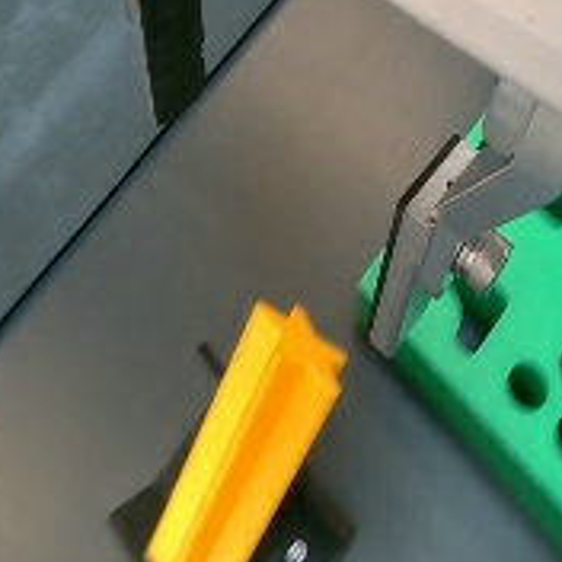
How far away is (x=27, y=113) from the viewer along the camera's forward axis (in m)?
0.392

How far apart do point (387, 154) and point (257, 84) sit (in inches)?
5.00

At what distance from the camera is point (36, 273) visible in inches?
16.02

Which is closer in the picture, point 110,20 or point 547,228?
point 547,228

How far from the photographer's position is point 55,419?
377mm

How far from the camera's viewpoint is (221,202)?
1.367 feet

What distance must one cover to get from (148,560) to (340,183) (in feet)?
0.832

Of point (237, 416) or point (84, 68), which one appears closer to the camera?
point (237, 416)

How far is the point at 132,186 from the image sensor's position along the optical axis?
16.97 inches

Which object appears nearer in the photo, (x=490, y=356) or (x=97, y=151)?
(x=490, y=356)

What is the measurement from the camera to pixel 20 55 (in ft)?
1.265

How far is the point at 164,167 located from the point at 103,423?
0.171 m

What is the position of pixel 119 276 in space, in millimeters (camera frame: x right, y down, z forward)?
(-134, -3, 407)

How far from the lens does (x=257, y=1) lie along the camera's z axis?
46.2 centimetres

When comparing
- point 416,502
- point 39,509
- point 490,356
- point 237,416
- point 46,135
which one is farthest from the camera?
point 46,135

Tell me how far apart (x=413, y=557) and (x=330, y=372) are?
0.453 ft

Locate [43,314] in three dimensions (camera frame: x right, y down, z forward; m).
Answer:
(-0.199, 0.021, 0.404)

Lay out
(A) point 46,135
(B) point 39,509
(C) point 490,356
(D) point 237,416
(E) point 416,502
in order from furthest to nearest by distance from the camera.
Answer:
(A) point 46,135
(B) point 39,509
(E) point 416,502
(C) point 490,356
(D) point 237,416

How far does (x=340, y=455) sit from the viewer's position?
13.65 inches

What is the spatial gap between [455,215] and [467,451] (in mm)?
264

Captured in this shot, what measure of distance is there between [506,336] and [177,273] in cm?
24.1

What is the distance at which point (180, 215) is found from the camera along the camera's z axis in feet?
1.370

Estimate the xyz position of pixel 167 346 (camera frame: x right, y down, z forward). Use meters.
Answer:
(-0.089, 0.038, 0.384)
